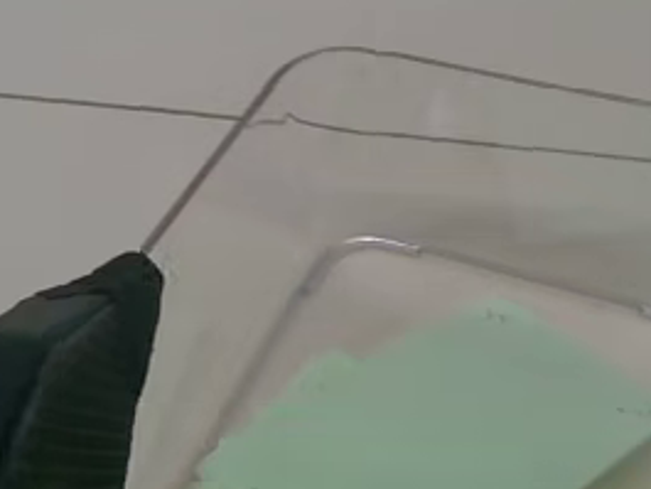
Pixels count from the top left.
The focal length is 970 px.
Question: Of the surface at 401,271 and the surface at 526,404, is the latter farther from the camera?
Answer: no

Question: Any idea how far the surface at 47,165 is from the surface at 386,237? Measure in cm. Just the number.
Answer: 10.0

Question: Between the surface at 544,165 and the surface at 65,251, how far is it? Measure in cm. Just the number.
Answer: 12.5

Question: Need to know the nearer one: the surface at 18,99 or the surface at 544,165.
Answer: surface at 544,165

